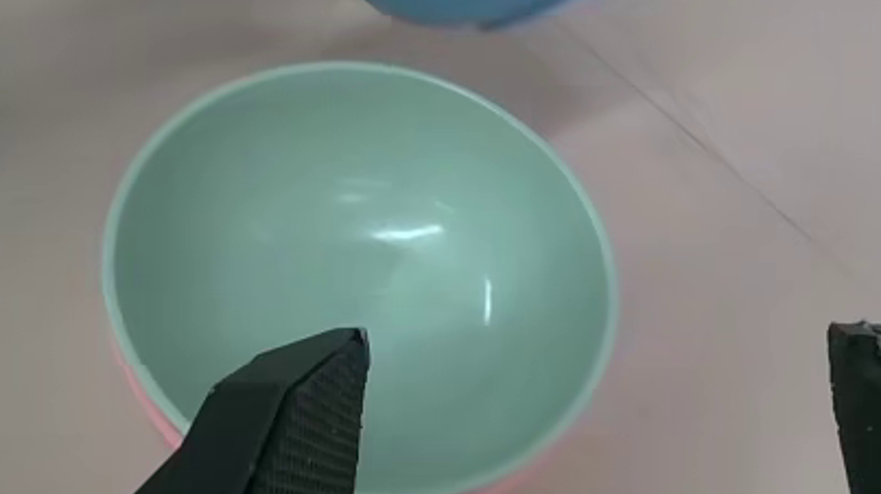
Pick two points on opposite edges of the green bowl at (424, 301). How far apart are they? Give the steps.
True size ≈ 13.0 cm
Opposite edges: (126, 179), (599, 373)
Apparent size = √((599 − 126)² + (373 − 179)²) = 511 px
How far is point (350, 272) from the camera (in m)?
0.280
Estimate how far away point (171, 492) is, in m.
0.066
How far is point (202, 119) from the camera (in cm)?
23.3
